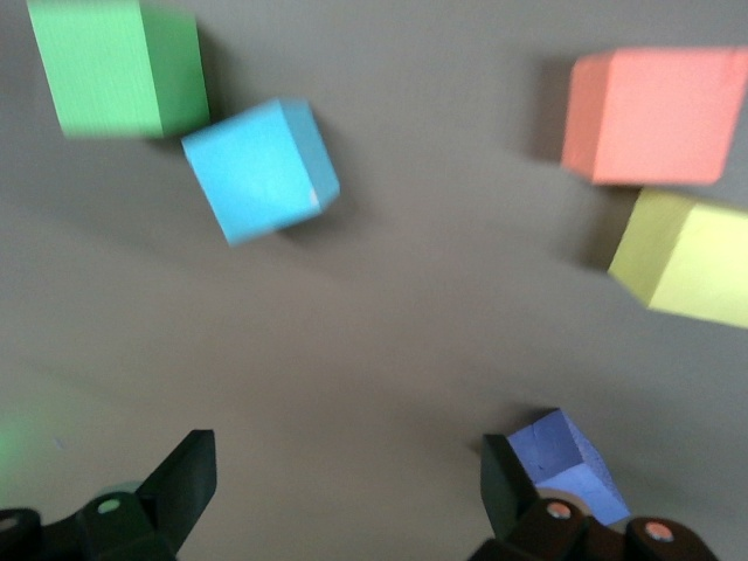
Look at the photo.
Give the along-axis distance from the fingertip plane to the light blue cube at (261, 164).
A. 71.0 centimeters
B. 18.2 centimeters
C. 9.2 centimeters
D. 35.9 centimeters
C
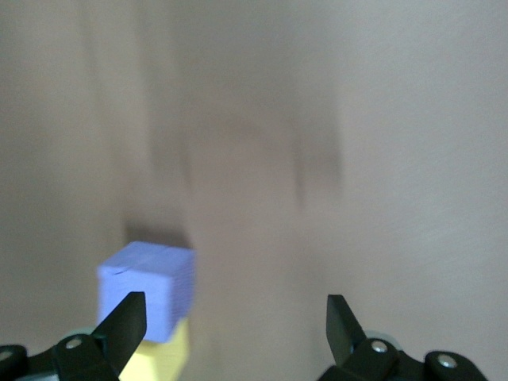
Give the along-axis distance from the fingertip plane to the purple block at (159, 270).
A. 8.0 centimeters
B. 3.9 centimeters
A
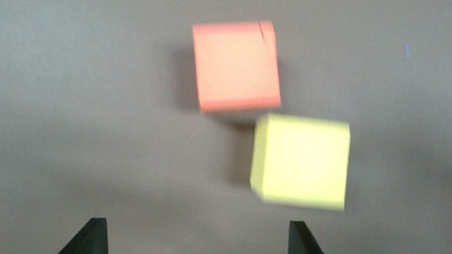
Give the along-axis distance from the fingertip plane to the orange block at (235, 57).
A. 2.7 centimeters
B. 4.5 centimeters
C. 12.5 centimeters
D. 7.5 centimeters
D
